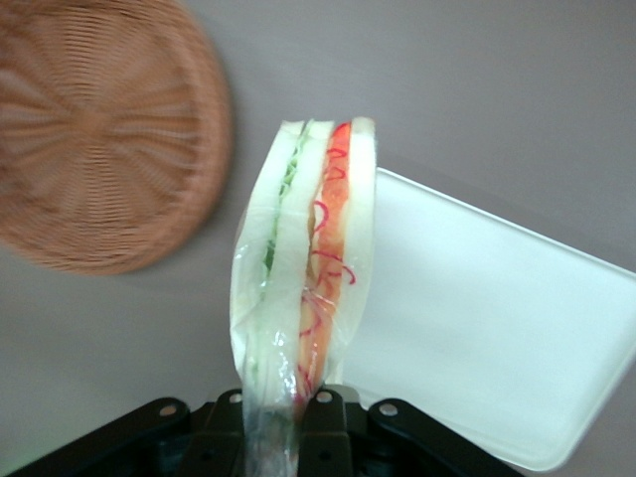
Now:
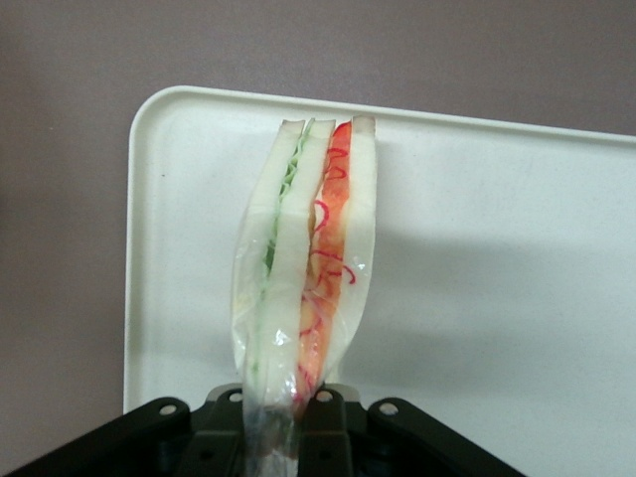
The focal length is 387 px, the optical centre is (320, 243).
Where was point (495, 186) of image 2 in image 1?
[521, 260]
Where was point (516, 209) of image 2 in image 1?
[528, 274]
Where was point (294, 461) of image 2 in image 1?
moved
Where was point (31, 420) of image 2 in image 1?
[211, 326]
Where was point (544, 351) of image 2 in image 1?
[519, 350]
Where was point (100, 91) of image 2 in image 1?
hidden
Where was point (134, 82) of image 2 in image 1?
hidden
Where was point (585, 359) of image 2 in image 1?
[538, 359]
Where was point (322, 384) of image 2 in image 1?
on the gripper
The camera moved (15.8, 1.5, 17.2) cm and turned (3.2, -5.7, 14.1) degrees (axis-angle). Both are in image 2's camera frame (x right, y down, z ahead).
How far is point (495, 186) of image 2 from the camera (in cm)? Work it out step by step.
In image 1: (521, 260)
Lens distortion: small
Without the rotation = (521, 260) rotated by (-3.2, 5.7, -14.1) degrees = (573, 226)
Shift in x = 573 - 495 = 78 px
Pixels from centre = 573 - 320 = 253 px
Depth = (focal length * move right - pixels from centre * move ahead) / shift = (387 * 15.8 - 253 * 17.2) / 78 = (6114.6 - 4351.6) / 78 = 1763 / 78 = 22.6 cm
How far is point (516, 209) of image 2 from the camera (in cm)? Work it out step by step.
In image 1: (528, 274)
Lens distortion: small
Without the rotation = (528, 274) rotated by (-3.2, 5.7, -14.1) degrees = (585, 238)
Shift in x = 585 - 516 = 69 px
Pixels from centre = 585 - 320 = 265 px
Depth = (focal length * move right - pixels from centre * move ahead) / shift = (387 * 15.8 - 265 * 17.2) / 69 = (6114.6 - 4558) / 69 = 1556.6 / 69 = 22.6 cm
